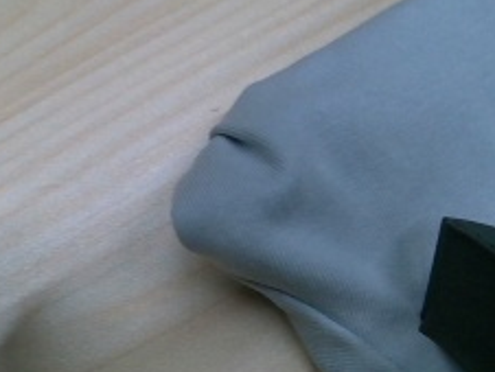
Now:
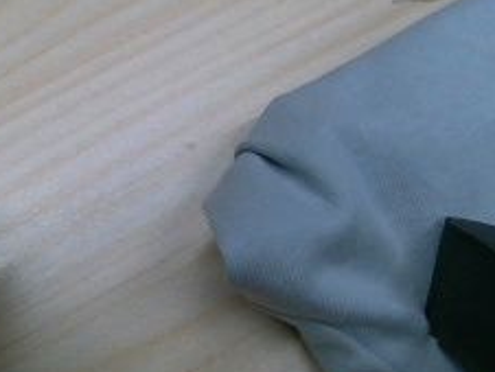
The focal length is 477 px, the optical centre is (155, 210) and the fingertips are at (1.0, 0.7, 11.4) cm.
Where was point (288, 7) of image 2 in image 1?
out of view
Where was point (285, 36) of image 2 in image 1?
[298, 11]
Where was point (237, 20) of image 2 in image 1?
[252, 0]
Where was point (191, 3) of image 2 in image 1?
out of view
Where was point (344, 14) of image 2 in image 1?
out of view
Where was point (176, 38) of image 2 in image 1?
[194, 20]
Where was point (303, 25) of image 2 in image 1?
[315, 0]
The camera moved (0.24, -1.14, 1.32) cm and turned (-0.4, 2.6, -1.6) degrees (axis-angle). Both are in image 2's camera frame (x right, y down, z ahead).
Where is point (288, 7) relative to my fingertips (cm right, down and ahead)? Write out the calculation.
In image 1: out of view, so can't triangulate
Estimated depth ≈ 12.8 cm
Right of the camera = (x - centre x) · depth / focal length = (288 - 155) · 12.8 / 477 = 3.6 cm
Down from the camera = (y - centre y) · depth / focal length = (7 - 210) · 12.8 / 477 = -5.4 cm
Offset = (right, down, depth) - fingertips = (3.6, -5.4, 12.8) - (1.0, 0.7, 11.4) = (2.6, -6.1, 1.4) cm
Between the fingers? no
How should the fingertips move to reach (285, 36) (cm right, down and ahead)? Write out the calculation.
In image 1: (298, 11)
Lens distortion: small
Corrected for the turn = (298, 11) rotated by (0.4, -2.6, 1.6) degrees = (281, 13)
Shift in y = 13 - 36 = -23 px
Pixels from centre = 13 - 210 = -197 px
Depth = (focal length · move down - pixels from centre · move ahead) / shift = (477 · (-1.14) - (-197) · 1.32) / (-23) = (-543.78 - (-260.04)) / (-23) = -283.74 / (-23) = 12.3 cm
Right of the camera = (x - centre x) · depth / focal length = (285 - 155) · 12.3 / 477 = 3.4 cm
Down from the camera = (y - centre y) · depth / focal length = (36 - 210) · 12.3 / 477 = -4.5 cm
Offset = (right, down, depth) - fingertips = (3.4, -4.5, 12.3) - (1.0, 0.7, 11.4) = (2.4, -5.2, 0.9) cm
Between the fingers? no
